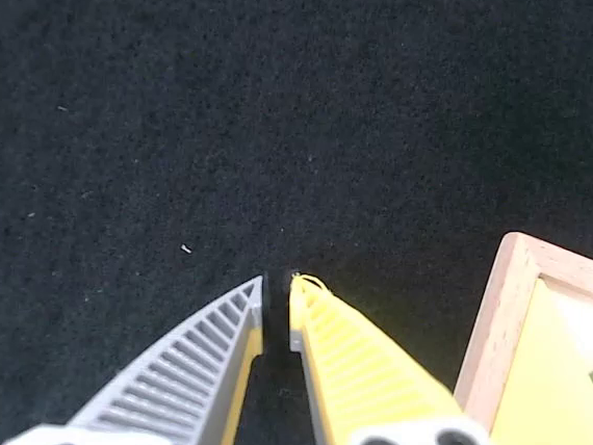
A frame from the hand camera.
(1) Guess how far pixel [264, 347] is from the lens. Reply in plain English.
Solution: The z-distance from the camera to pixel [264, 347] is 140 mm.
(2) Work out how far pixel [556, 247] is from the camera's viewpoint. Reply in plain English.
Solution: Along the camera's viewing axis, pixel [556, 247] is 142 mm out.
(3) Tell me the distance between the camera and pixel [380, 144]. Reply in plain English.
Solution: From the lens, pixel [380, 144] is about 148 mm away.
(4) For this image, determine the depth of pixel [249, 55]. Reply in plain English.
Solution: The camera sees pixel [249, 55] at a depth of 146 mm.
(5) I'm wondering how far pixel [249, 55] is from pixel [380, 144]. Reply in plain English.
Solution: Straight-line distance, pixel [380, 144] to pixel [249, 55]: 49 mm.
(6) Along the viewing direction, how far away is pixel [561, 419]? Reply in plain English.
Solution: By my estimate, pixel [561, 419] is 138 mm from the camera.
